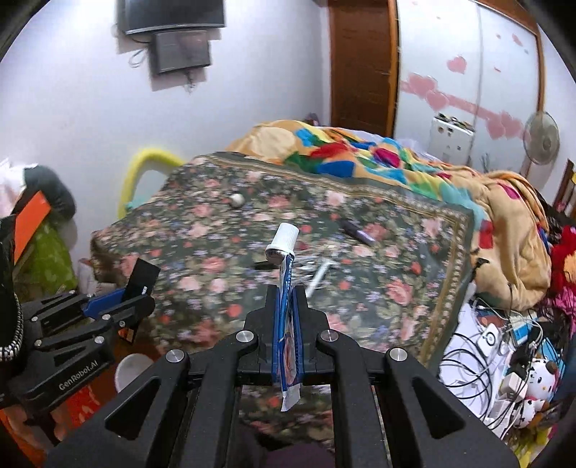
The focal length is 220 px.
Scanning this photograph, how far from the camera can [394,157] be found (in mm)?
814

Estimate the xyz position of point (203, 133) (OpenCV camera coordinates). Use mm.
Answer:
(-540, -720, 1349)

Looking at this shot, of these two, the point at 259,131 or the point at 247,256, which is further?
the point at 259,131

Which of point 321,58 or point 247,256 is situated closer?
point 247,256

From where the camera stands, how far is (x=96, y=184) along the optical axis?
860 millimetres

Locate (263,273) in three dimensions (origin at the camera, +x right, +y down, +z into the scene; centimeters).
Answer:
(-3.5, 6.9, 43.3)

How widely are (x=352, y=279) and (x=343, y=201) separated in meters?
0.228

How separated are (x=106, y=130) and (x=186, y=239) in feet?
3.033

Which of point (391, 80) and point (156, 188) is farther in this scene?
point (391, 80)

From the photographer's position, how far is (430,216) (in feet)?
1.471

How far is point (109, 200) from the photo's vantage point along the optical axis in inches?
37.96

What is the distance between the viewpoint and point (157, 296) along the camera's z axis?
40.5 cm

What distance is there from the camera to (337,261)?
442 millimetres

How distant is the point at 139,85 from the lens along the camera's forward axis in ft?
2.680

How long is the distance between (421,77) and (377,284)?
1.974 meters

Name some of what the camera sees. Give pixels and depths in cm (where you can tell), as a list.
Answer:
- colourful blanket (345,150): 70.8 cm
- white container (132,367)

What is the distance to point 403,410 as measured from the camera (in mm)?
41

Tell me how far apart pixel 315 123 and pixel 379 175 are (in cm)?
160.9
